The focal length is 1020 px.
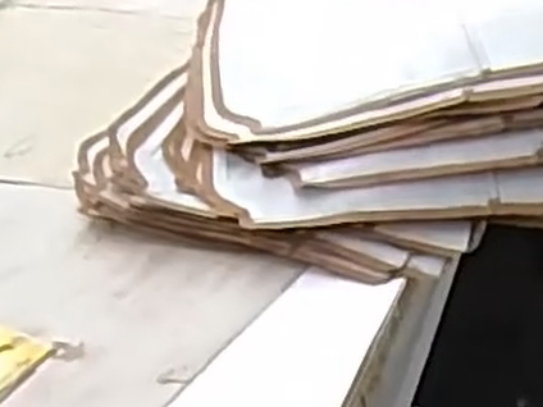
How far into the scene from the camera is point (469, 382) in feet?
5.278

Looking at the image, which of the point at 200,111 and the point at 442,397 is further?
the point at 442,397

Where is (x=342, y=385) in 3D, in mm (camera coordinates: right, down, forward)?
(48, 123, 679)

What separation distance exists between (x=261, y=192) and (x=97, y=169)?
16.5 centimetres

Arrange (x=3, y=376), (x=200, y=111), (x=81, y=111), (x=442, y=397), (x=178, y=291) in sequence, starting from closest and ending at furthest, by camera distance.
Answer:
(x=3, y=376)
(x=178, y=291)
(x=200, y=111)
(x=81, y=111)
(x=442, y=397)

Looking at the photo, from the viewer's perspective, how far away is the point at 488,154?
828mm

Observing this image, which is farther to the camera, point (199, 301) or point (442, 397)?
point (442, 397)

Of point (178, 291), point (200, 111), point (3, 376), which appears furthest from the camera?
point (200, 111)

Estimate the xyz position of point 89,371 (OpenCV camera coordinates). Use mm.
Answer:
(-132, 121, 729)

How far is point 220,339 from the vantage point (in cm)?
75.4

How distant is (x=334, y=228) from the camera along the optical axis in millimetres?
811

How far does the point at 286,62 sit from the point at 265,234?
20.1cm

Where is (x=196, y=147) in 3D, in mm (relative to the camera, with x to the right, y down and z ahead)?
(-66, -49, 907)

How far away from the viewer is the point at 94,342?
75.8 cm

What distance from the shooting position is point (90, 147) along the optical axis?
93.9 centimetres

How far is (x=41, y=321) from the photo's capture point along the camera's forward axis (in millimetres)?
785

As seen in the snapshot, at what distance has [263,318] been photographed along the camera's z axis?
76.1 centimetres

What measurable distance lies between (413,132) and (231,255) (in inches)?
7.05

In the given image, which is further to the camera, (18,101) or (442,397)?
(442,397)

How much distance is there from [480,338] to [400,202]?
0.856 metres

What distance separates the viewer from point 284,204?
0.828m

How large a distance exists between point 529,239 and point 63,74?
0.769 meters

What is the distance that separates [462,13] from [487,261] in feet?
2.431
